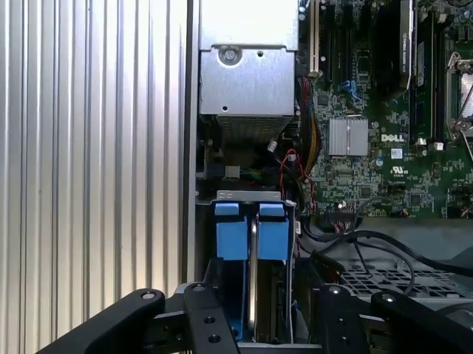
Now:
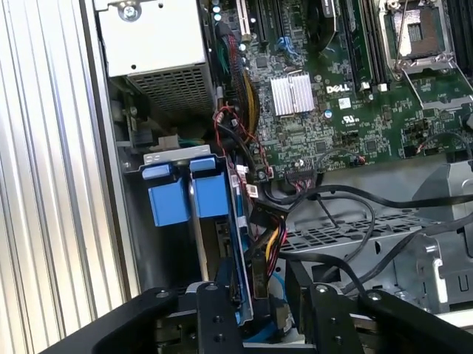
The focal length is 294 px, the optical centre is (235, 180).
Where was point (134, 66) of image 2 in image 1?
[225, 108]
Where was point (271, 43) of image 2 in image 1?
[335, 83]
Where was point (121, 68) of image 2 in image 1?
[213, 107]
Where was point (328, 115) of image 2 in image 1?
[379, 163]
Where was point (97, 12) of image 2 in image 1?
[201, 51]
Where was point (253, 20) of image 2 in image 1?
[323, 58]
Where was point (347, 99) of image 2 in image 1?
[400, 150]
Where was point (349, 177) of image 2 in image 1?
[386, 225]
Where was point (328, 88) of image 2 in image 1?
[383, 136]
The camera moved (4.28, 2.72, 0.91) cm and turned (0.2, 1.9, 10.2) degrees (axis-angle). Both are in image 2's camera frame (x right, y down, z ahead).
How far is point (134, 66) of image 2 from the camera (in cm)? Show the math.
In image 1: (225, 108)
Lens distortion: small
Without the rotation = (225, 108) rotated by (-0.2, -1.9, -10.2) degrees = (203, 113)
Parallax in x = 203 - 134 = 69 px
Pixels from centre = 203 - 235 = -32 px
Depth = (focal length * move right - pixels from centre * move ahead) / parallax = (294 * 4.28 - (-32) * 0.91) / 69 = (1258.32 - (-29.12)) / 69 = 1287.44 / 69 = 18.7 cm
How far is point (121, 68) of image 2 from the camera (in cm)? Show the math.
In image 1: (213, 107)
Lens distortion: small
Without the rotation = (213, 107) rotated by (-0.2, -1.9, -10.2) degrees = (191, 114)
Parallax in x = 191 - 121 = 70 px
Pixels from centre = 191 - 235 = -44 px
Depth = (focal length * move right - pixels from centre * move ahead) / parallax = (294 * 4.28 - (-44) * 0.91) / 70 = (1258.32 - (-40.04)) / 70 = 1298.36 / 70 = 18.5 cm
